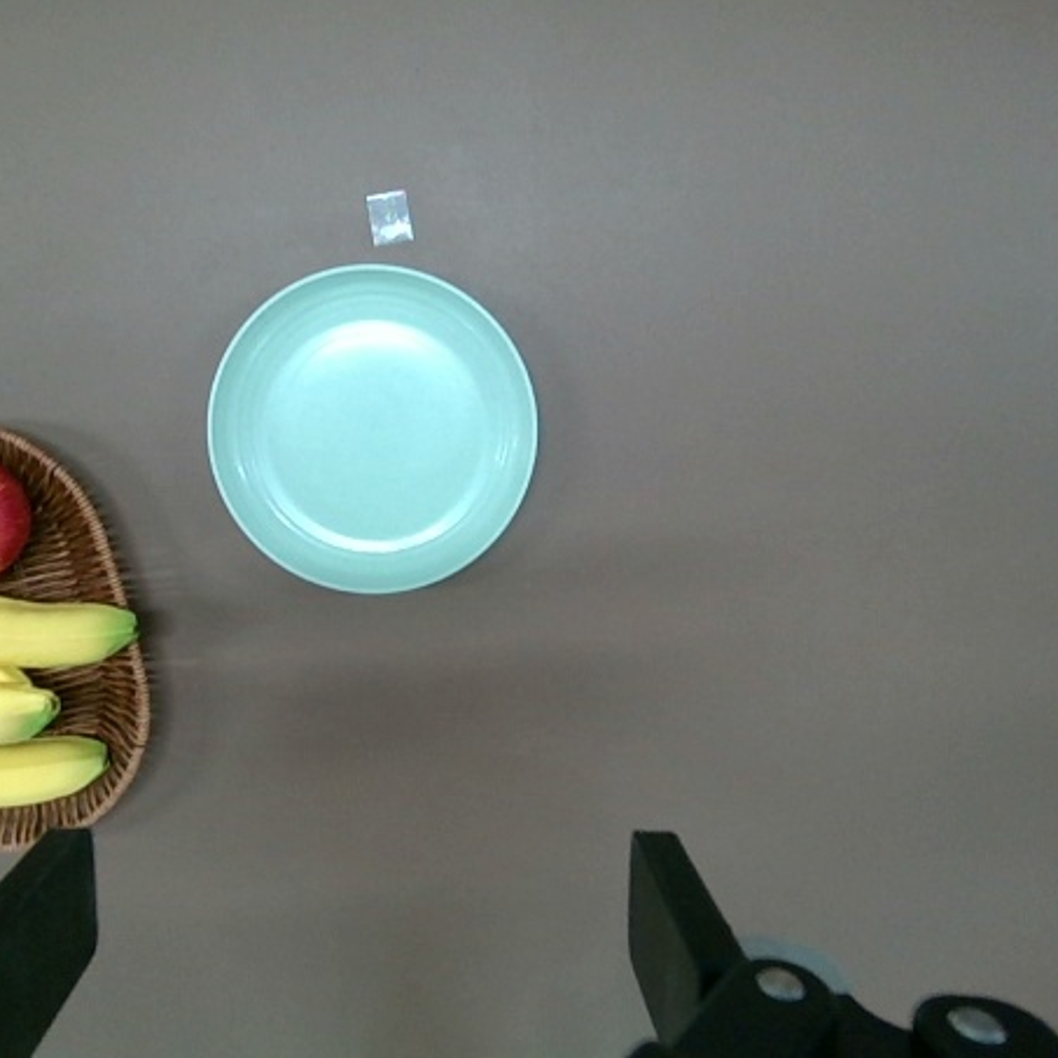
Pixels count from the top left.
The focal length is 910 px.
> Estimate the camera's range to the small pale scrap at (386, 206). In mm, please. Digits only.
546
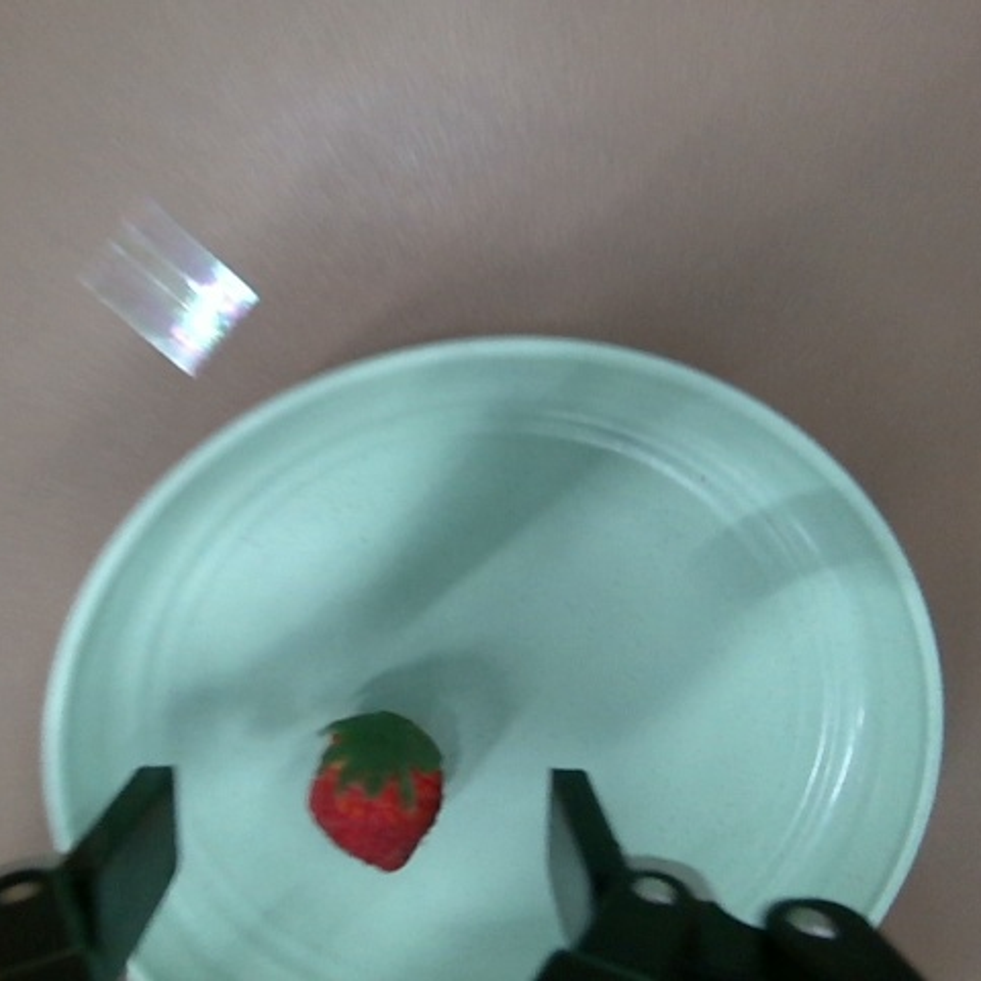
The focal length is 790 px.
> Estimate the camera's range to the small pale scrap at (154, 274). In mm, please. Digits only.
168
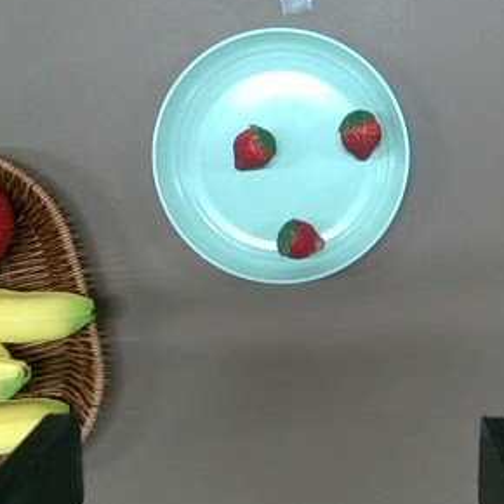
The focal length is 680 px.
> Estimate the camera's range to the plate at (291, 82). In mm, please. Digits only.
532
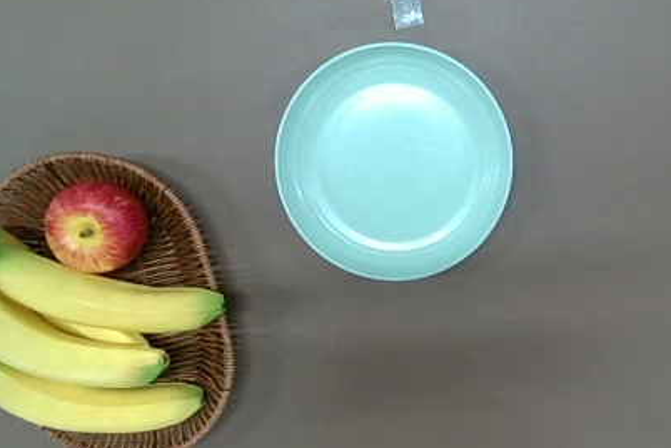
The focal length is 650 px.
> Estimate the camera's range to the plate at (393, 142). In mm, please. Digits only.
554
